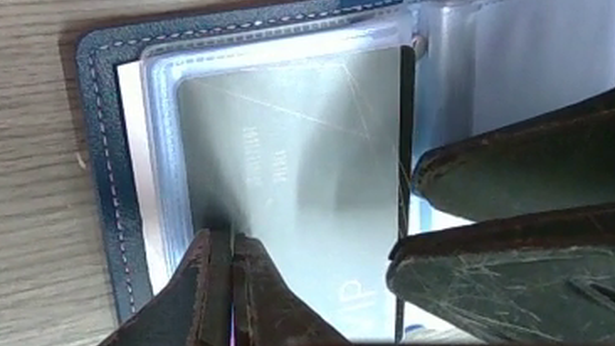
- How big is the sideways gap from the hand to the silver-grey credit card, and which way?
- right: 0.6 inches
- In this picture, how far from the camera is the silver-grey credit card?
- approximately 6.0 inches
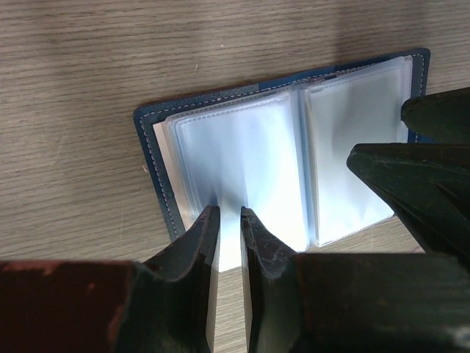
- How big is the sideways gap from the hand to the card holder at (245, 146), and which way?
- right: 0.3 inches
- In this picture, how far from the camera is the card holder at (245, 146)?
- approximately 5.5 inches
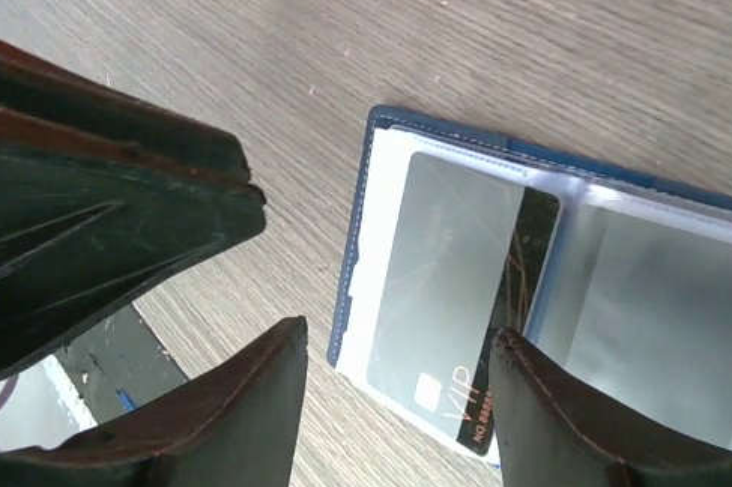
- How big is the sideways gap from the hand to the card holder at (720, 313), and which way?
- right: 3.2 inches
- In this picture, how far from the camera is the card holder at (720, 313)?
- approximately 5.7 inches
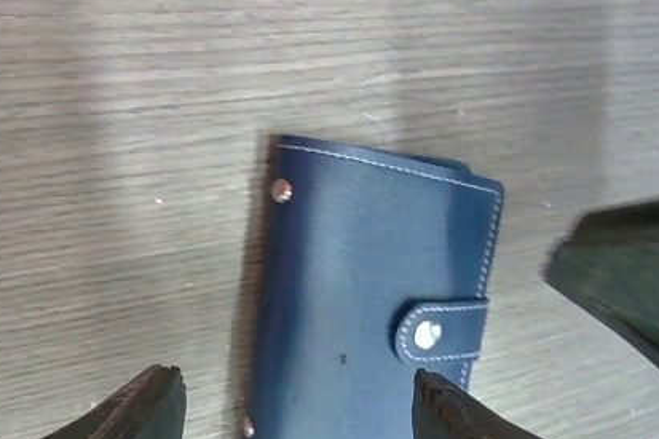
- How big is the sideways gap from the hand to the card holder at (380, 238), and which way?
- right: 1.0 inches
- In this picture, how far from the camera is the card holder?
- approximately 7.5 inches
